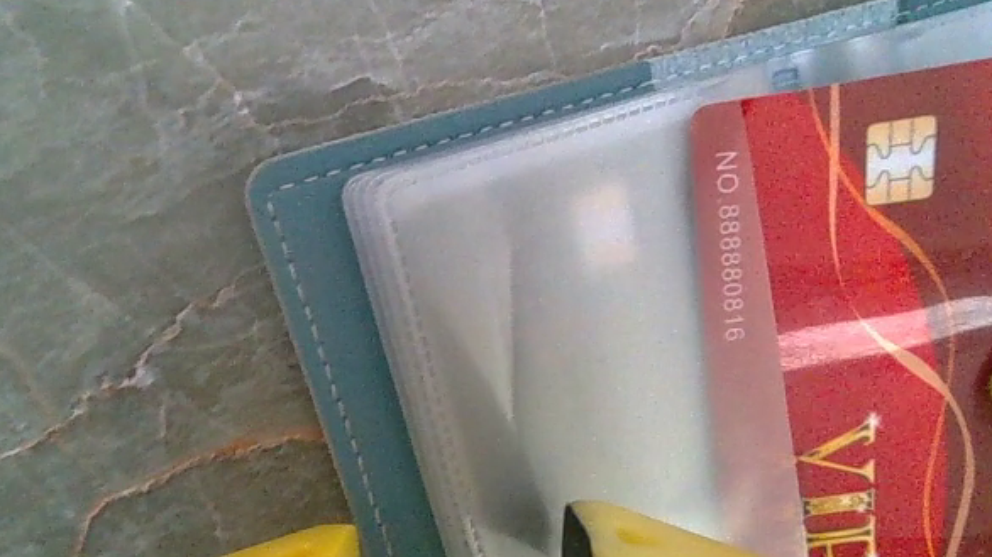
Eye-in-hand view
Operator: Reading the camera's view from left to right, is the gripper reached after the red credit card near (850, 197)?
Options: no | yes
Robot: no
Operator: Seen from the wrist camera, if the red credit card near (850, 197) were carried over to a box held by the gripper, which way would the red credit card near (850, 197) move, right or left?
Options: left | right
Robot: left
